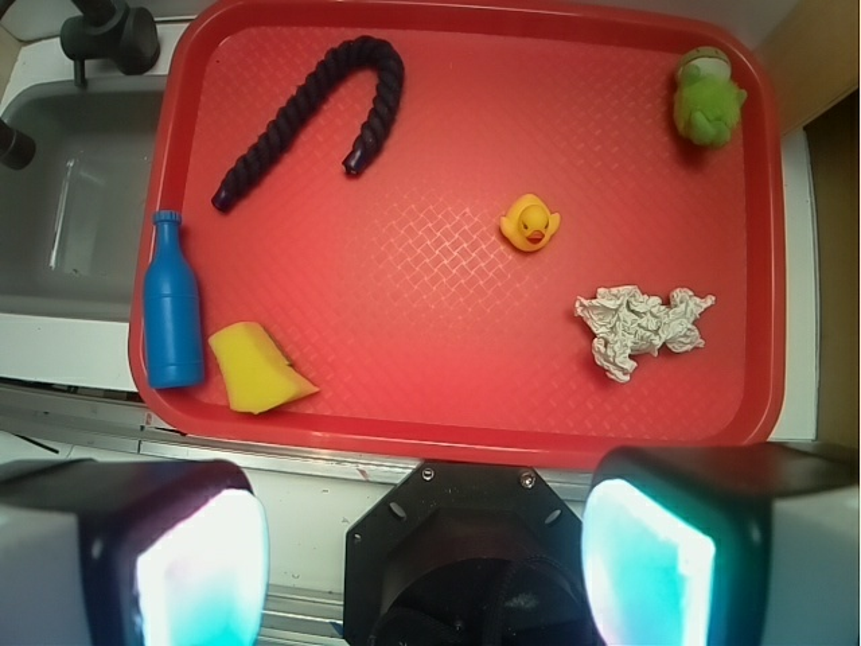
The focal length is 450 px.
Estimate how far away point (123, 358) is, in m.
0.292
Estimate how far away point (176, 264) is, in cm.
27.2
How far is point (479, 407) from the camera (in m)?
0.277
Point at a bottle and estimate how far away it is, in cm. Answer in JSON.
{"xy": [170, 308], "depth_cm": 26.6}
